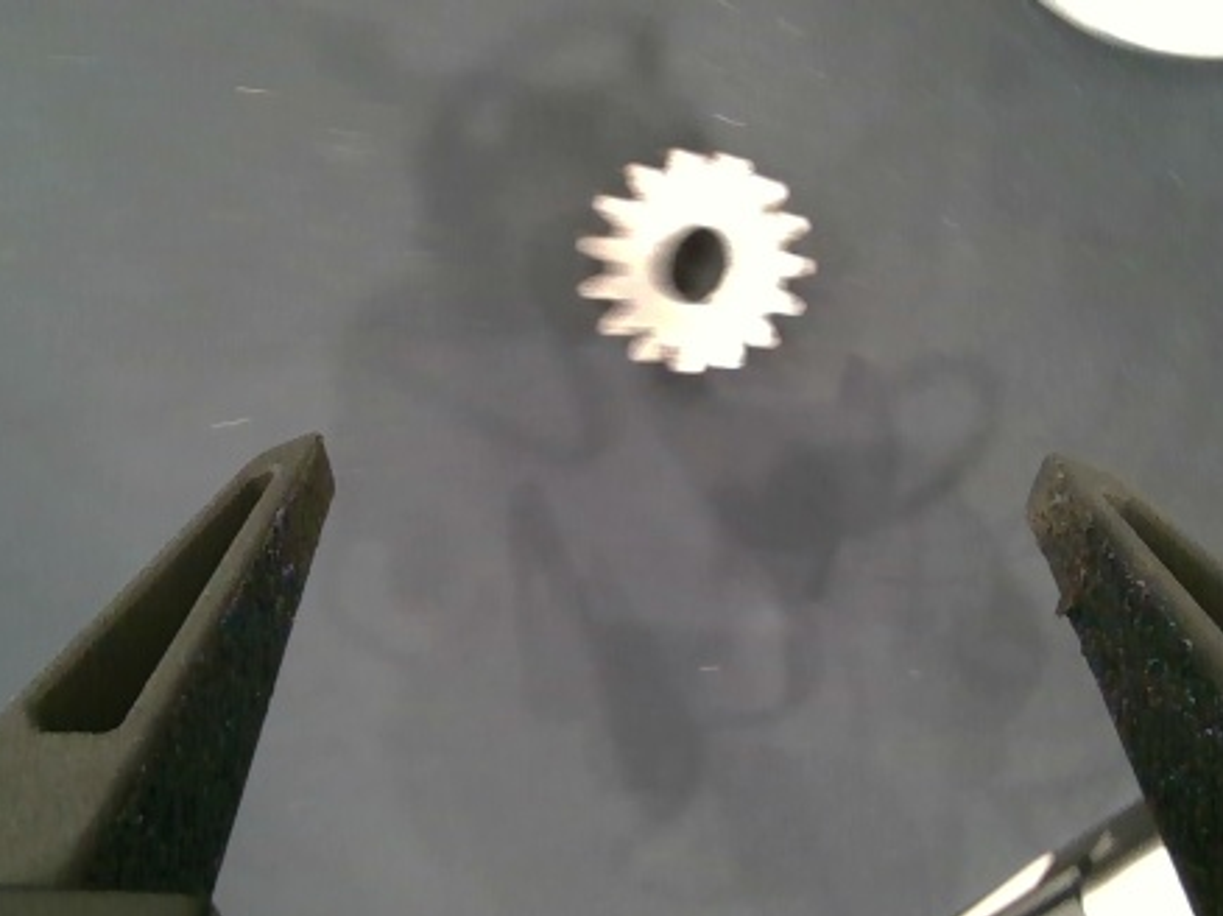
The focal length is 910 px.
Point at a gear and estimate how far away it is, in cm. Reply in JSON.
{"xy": [696, 261], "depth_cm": 18.6}
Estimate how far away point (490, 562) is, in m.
0.23
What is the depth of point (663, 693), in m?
0.24
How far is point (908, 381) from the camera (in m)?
0.22
